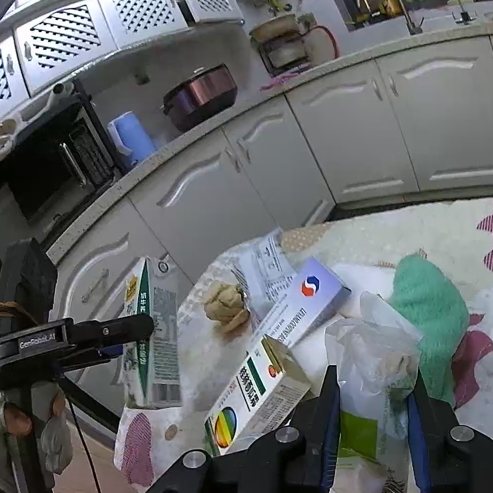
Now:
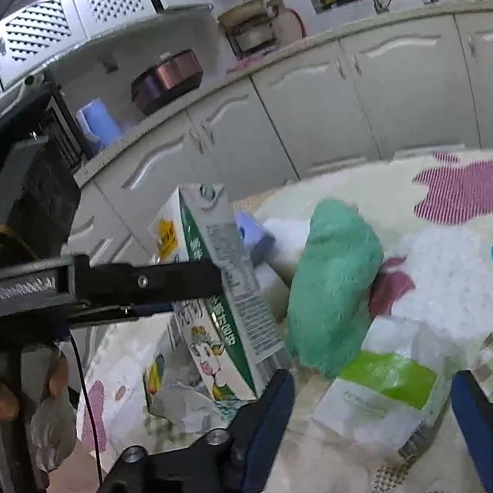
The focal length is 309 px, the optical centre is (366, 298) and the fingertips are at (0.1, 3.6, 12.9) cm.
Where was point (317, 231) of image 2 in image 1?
[406, 291]
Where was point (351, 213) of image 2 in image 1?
[440, 274]
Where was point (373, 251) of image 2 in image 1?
[462, 316]
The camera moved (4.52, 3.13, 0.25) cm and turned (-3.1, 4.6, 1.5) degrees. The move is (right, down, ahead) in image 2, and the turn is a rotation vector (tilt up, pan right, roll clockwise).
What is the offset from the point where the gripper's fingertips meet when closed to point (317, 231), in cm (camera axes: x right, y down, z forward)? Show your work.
Same point in image 1: (406, 291)
Lens distortion: small
Without the rotation = (406, 291) rotated by (3.1, -4.6, -1.5) degrees = (381, 274)
Disparity in x = 381 - 317 = 64 px
Pixels from centre = 381 - 366 = 15 px
Depth = (focal length * move right - pixels from centre * move ahead) / disparity = (309 * 4.52 - 15 * 0.25) / 64 = (1396.68 - 3.75) / 64 = 1392.93 / 64 = 21.8 cm
Right of the camera ~ -3.6 cm
Down from the camera ~ -4.9 cm
From the fingertips = (right, down, depth) - fingertips = (-3.6, -4.9, 21.8) - (0.1, 3.6, 12.9) = (-3.7, -8.5, 8.9) cm
Between the fingers? no
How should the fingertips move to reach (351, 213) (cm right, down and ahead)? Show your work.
Same point in image 1: (440, 274)
Lens distortion: small
Without the rotation = (440, 274) rotated by (3.1, -4.6, -1.5) degrees = (414, 256)
Disparity in x = 414 - 351 = 63 px
Pixels from centre = 414 - 366 = 48 px
Depth = (focal length * move right - pixels from centre * move ahead) / disparity = (309 * 4.52 - 48 * 0.25) / 63 = (1396.68 - 12) / 63 = 1384.68 / 63 = 22.0 cm
Right of the camera ~ -1.1 cm
Down from the camera ~ -6.3 cm
From the fingertips = (right, down, depth) - fingertips = (-1.1, -6.3, 22.0) - (0.1, 3.6, 12.9) = (-1.2, -9.9, 9.1) cm
Between the fingers? no
